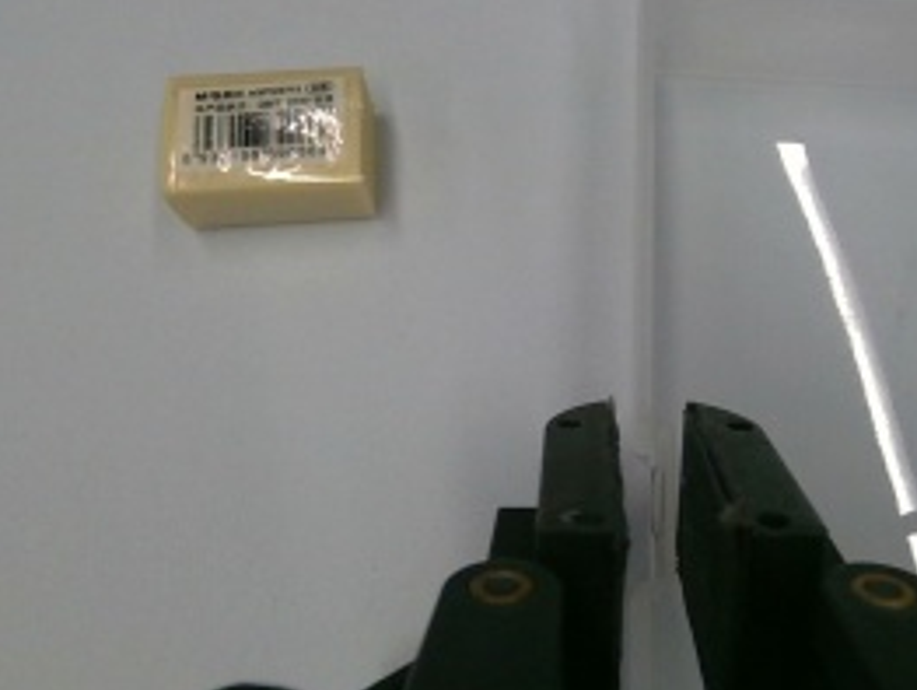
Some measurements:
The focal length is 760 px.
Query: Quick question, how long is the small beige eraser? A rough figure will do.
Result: 3 cm
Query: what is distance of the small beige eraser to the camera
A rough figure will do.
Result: 12 cm
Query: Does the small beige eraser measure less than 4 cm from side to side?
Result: yes
